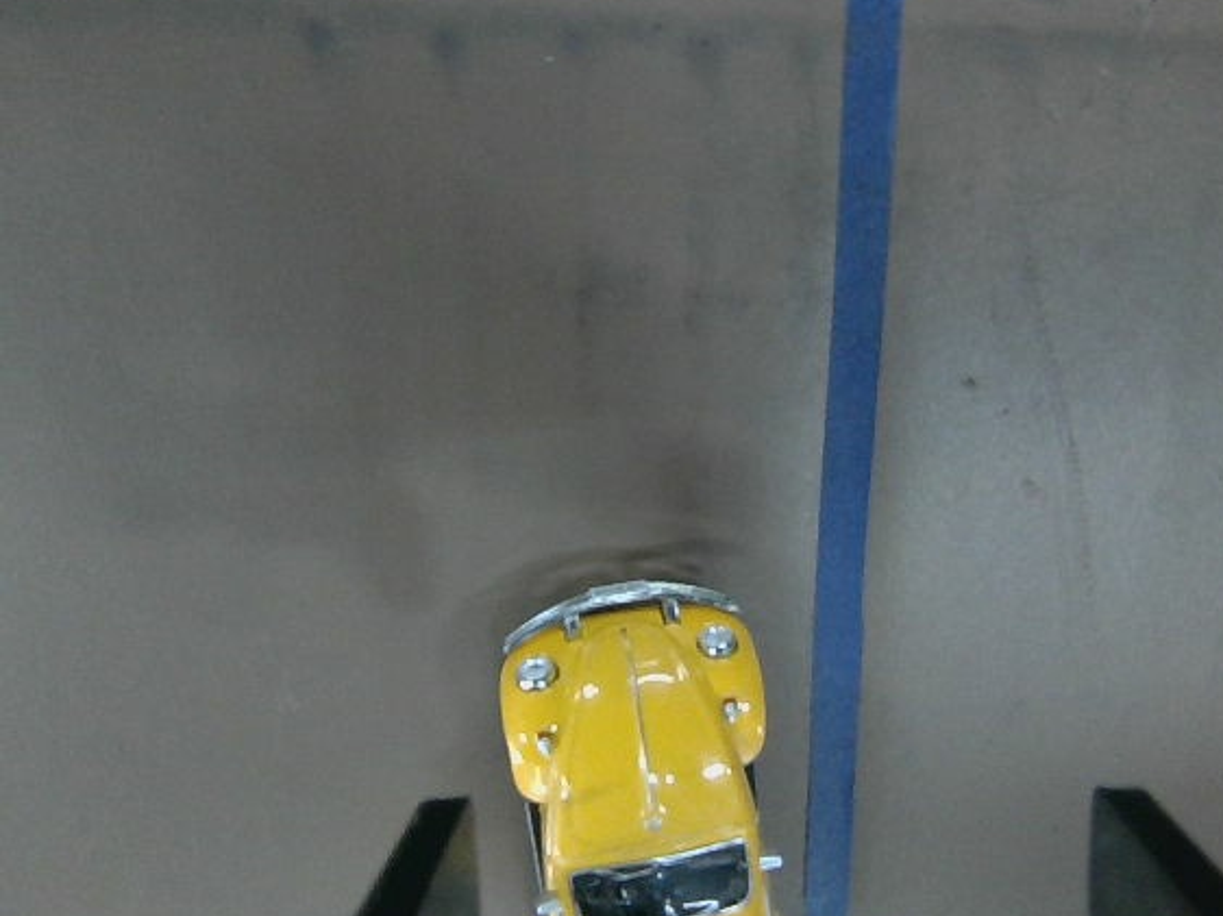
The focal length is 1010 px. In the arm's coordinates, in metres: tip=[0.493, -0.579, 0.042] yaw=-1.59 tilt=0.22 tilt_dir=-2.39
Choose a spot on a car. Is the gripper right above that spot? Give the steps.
Car: pixel (632, 684)
Where the gripper would land: (750, 754)
Error right in the picture ≈ -0.020 m
Error up in the picture ≈ 0.014 m
Picture right, in the arm's axes = (cos(yaw), sin(yaw)) = (cos(-1.59), sin(-1.59)) = (-0.019, -1.000)
Picture up, in the arm's axes = (-sin(yaw), cos(yaw)) = (1.000, -0.019)
Move = error right * picture right + error up * picture up = -0.020 * (-0.019, -1.000) + 0.014 * (1.000, -0.019) = (0.014, 0.020) m
Target = tip + move = (0.493, -0.579) + (0.014, 0.020) = (0.507, -0.559) m
Distance to move = sqrt(0.014^2 + 0.020^2) = 0.024 m
Lined up (within 0.02 m)? 0.024 >= 0.02, so no
